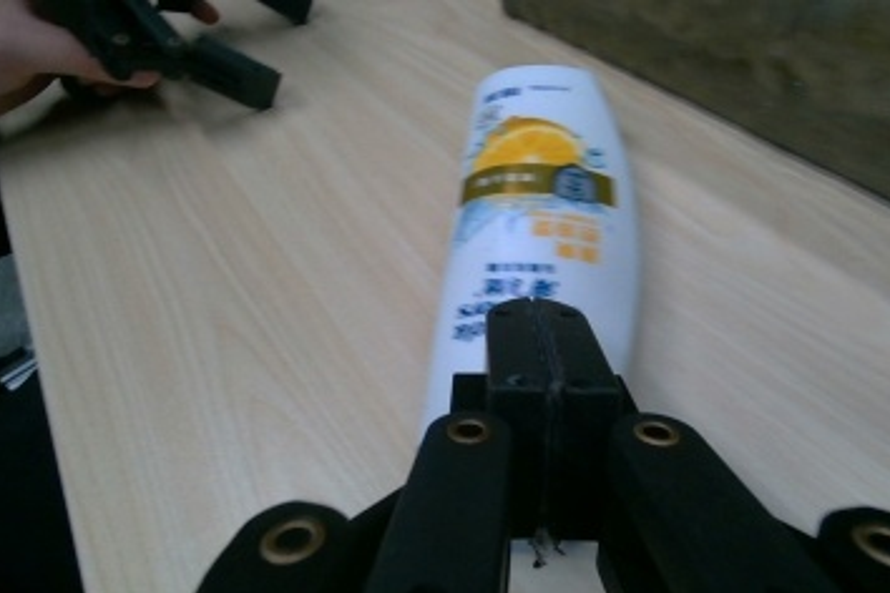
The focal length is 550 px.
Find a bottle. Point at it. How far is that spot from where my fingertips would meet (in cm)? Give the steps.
Where the fingertips would meet: pixel (520, 333), depth: about 11.2 cm
Bottle: pixel (536, 212), depth: about 16.7 cm
Forward = object depth - fingertip depth = 16.7 - 11.2 = 5.5 cm
Right of the fingertips: about 0.9 cm
Down from the fingertips: about -3.4 cm
Straight-line distance = sqrt(forward^2 + right^2 + down^2) = sqrt(5.5^2 + 0.9^2 + (-3.4)^2) = 6.5 cm
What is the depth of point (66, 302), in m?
0.239
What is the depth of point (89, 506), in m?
0.181
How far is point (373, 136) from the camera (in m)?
0.260
